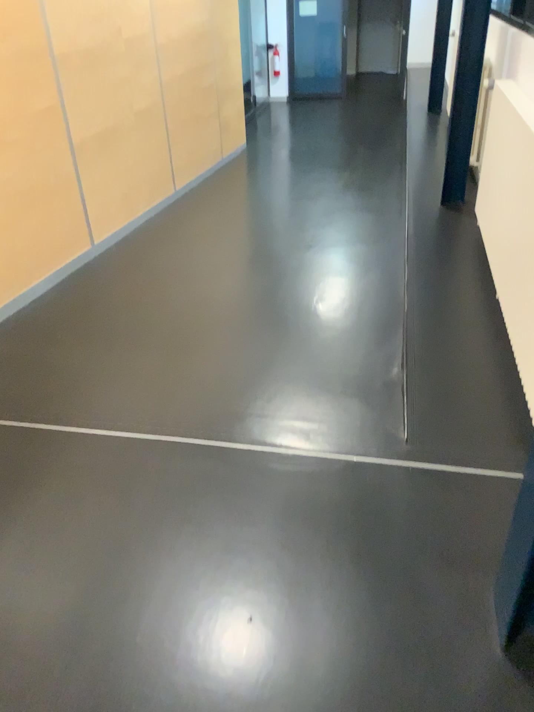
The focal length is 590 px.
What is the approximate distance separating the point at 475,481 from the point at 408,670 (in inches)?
26.8

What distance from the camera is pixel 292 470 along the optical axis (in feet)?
6.44

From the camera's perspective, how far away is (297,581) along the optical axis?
5.24 feet

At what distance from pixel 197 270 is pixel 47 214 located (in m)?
0.92

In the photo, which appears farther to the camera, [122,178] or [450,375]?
[122,178]

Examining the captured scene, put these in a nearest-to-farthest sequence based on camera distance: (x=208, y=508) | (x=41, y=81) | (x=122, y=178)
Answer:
(x=208, y=508) → (x=41, y=81) → (x=122, y=178)

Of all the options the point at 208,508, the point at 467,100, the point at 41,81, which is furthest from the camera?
the point at 467,100

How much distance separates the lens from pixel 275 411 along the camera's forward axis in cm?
225

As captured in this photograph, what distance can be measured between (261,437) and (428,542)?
2.26 ft

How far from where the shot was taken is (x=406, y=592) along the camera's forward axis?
1.55 m

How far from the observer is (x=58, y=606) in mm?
1563

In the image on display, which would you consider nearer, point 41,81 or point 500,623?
point 500,623

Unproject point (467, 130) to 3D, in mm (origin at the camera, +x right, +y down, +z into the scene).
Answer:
(1302, -1407, 3816)

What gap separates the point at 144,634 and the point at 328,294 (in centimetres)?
213

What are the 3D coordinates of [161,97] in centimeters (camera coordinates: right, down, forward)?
(-88, -211, 497)

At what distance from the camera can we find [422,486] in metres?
1.87

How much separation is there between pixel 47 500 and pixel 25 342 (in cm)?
119

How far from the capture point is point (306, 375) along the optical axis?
2486 millimetres

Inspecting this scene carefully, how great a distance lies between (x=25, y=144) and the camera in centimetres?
314

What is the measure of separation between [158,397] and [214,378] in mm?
256

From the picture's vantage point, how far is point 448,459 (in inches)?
77.4

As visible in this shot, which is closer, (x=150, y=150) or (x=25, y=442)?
(x=25, y=442)

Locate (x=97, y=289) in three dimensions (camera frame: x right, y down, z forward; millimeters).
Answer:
(-985, -345, 3449)
